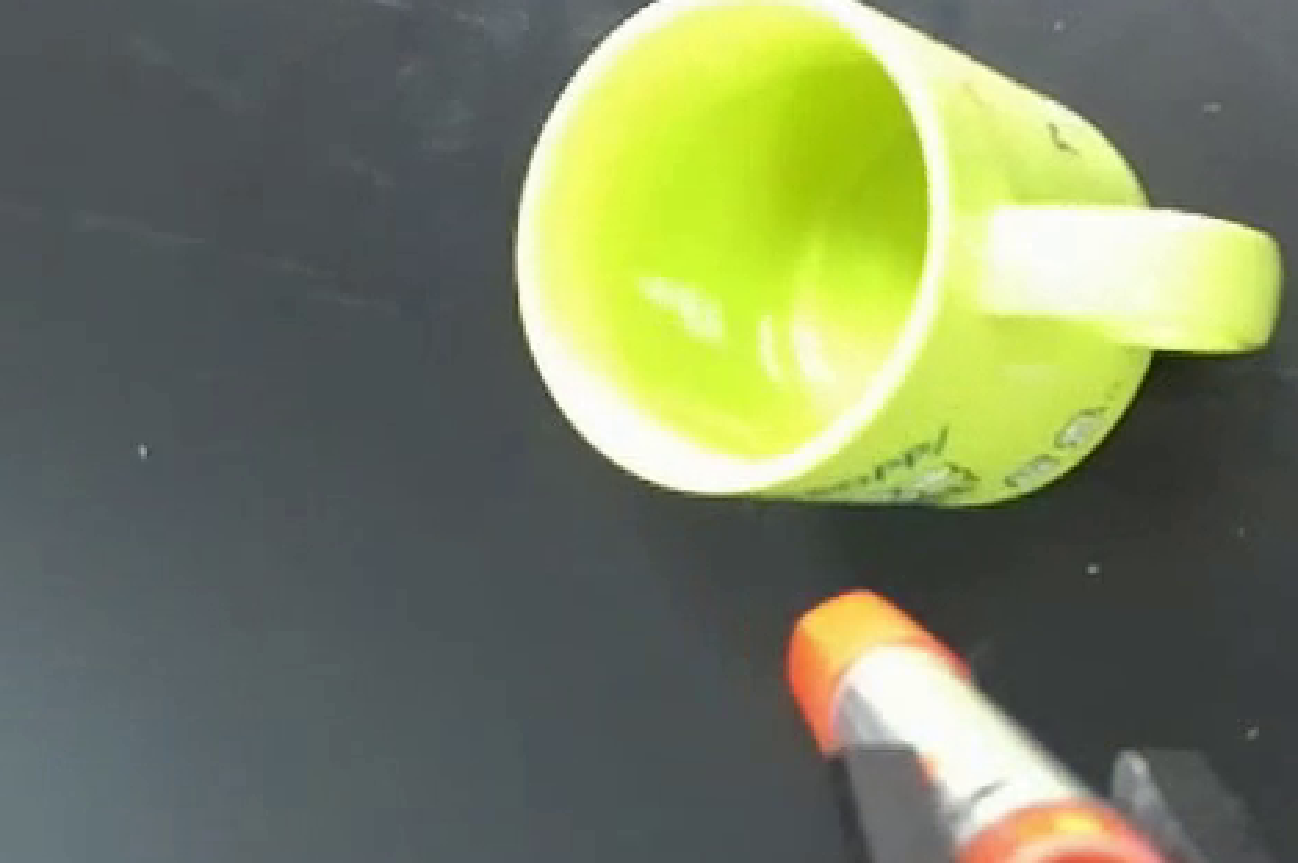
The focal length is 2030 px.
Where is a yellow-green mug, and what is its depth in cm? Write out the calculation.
Location: (1036, 383)
Opposite edges: (540, 135), (1119, 425)
Size in pixels = √((1119 − 540)² + (425 − 135)²) = 648 px
True size ≈ 12.4 cm
Depth = focal length × true size ÷ size in pixels = 2030 × 12.4 ÷ 648 = 38.8 cm
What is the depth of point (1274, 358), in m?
0.386
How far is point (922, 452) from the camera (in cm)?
35.1
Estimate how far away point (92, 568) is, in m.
0.582
